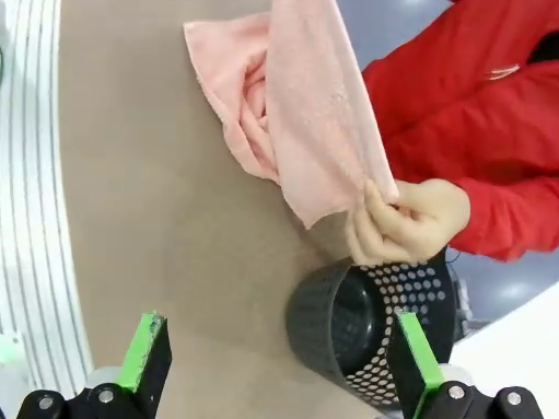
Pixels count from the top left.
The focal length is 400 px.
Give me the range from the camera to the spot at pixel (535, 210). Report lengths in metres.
The distance from the camera to the spot at pixel (535, 210) is 0.431 metres.
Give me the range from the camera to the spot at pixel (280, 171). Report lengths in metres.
The distance from the camera to the spot at pixel (280, 171) is 0.587 metres.
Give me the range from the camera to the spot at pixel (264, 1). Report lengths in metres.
The distance from the camera to the spot at pixel (264, 1) is 0.790 metres.
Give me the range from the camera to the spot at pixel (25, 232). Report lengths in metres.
The distance from the camera to the spot at pixel (25, 232) is 0.639 metres.
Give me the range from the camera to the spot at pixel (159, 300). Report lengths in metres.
The distance from the camera to the spot at pixel (159, 300) is 0.588 metres.
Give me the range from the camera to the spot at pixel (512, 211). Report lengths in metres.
The distance from the camera to the spot at pixel (512, 211) is 0.407 metres.
